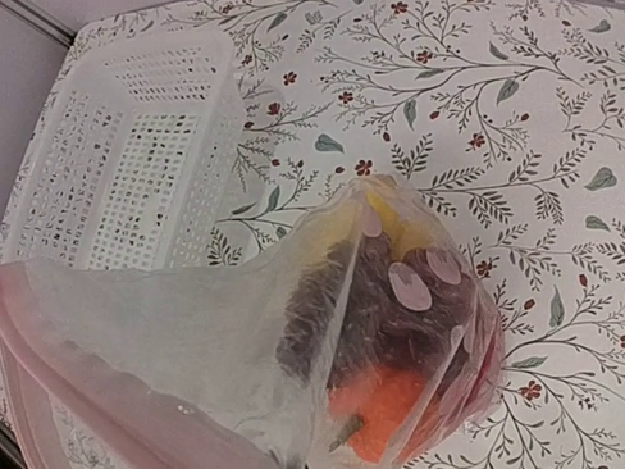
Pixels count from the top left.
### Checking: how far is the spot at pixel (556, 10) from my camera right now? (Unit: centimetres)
approx. 36.1 cm

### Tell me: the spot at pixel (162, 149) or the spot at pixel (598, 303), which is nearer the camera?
the spot at pixel (598, 303)

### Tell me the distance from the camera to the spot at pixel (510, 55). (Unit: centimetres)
approx. 37.0 cm

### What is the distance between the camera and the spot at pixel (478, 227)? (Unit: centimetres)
approx. 34.8 cm

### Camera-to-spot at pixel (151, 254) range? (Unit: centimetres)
approx. 46.7 cm

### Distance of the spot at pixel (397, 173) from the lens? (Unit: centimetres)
approx. 38.6 cm

